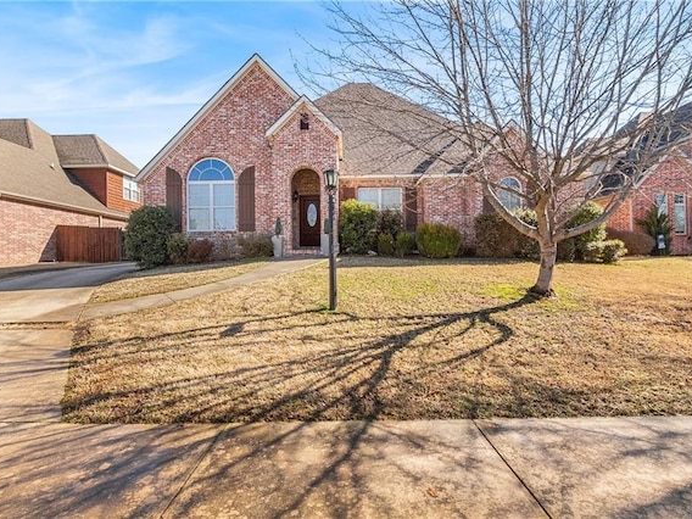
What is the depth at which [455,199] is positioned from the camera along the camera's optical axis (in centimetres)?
1537

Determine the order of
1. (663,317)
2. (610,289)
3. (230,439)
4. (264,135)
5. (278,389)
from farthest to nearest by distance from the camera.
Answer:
1. (264,135)
2. (610,289)
3. (663,317)
4. (278,389)
5. (230,439)

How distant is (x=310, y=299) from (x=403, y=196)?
1015 centimetres

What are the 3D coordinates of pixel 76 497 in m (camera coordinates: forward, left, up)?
(2.49, 1.66, -1.47)

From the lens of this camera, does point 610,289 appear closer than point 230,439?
No

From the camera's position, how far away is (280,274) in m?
9.67

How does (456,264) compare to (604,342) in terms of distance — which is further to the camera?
(456,264)

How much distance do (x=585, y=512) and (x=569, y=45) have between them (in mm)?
6781

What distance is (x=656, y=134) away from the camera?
6164 millimetres

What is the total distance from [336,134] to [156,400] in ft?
38.6

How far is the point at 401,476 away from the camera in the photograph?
105 inches

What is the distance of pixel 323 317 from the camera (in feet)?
20.9

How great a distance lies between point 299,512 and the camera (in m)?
2.33

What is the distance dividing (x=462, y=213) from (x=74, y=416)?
1404cm

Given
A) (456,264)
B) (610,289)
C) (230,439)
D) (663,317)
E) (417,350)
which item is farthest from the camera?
(456,264)

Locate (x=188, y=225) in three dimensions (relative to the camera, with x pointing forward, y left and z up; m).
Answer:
(15.00, 5.89, 1.25)

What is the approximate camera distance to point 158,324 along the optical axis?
614 centimetres

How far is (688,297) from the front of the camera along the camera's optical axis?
7.66m

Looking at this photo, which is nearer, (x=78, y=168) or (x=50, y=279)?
(x=50, y=279)

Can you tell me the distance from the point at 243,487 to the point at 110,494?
0.82 meters

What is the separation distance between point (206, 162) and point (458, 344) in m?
12.8

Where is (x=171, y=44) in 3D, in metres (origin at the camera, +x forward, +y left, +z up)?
(8.63, 3.75, 4.63)

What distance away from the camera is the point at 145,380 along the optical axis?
4246 millimetres
